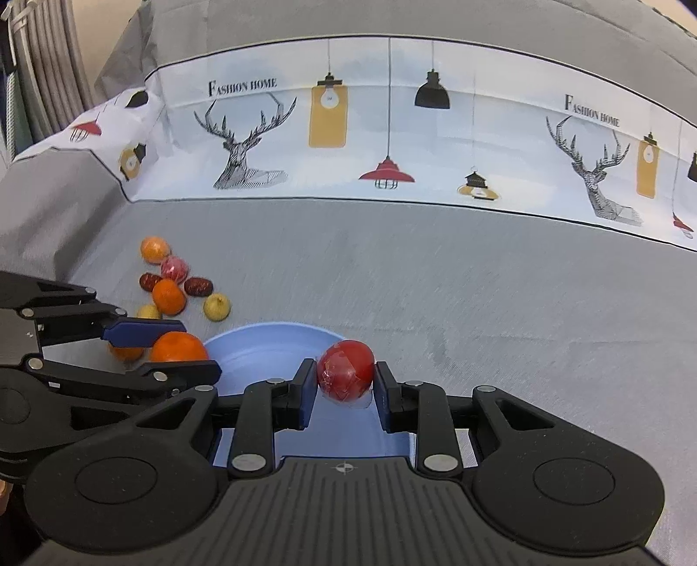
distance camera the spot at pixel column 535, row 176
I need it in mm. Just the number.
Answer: 446
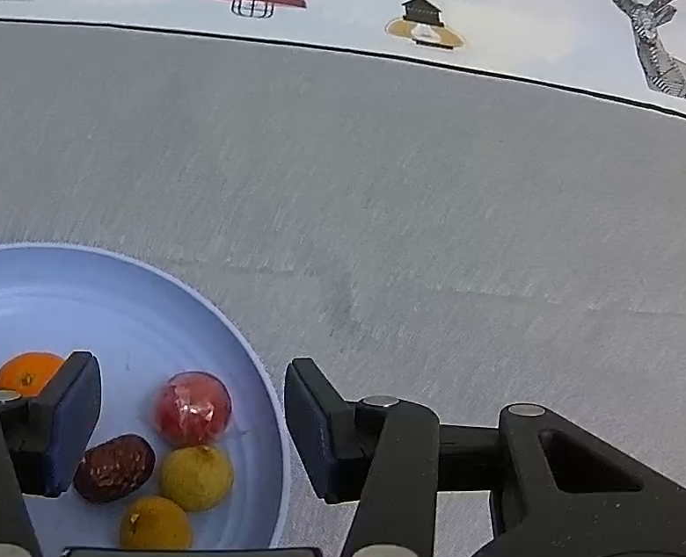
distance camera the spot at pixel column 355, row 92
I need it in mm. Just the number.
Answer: 426
